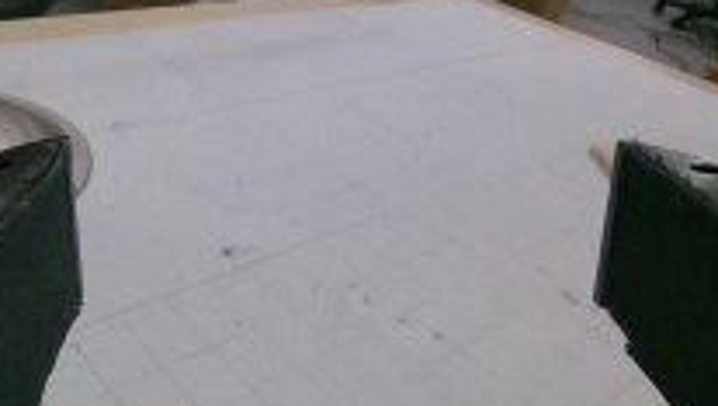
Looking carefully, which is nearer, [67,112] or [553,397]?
[553,397]

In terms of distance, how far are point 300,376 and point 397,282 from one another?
74mm

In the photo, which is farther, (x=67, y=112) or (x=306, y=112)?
(x=306, y=112)

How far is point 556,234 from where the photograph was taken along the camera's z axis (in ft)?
1.25

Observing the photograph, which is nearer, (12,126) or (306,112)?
(12,126)

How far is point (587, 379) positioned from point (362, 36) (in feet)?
1.21

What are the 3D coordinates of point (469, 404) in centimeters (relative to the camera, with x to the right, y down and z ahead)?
(3.6, 6.8, 26.6)

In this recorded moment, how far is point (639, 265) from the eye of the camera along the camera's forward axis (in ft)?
0.33

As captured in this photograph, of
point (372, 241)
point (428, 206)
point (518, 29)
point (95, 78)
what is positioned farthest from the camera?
point (518, 29)

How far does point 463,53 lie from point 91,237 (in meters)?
0.39

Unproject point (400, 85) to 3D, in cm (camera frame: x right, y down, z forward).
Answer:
(2.7, -8.1, 51.8)

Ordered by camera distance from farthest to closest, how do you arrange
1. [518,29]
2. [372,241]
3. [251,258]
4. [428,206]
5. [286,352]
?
[518,29]
[428,206]
[372,241]
[251,258]
[286,352]

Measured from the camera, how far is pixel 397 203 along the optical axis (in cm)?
37.4

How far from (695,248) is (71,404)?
7.64 inches

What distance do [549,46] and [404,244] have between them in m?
0.39

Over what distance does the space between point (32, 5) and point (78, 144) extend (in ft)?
3.10

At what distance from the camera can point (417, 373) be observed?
0.898ft

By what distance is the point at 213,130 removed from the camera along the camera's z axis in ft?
1.32

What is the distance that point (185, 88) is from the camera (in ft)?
1.45

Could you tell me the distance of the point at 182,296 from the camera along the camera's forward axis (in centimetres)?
28.0

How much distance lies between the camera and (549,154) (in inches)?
18.38

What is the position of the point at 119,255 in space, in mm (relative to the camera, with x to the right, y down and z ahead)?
(-95, 21, 293)

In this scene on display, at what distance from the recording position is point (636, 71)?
656 millimetres
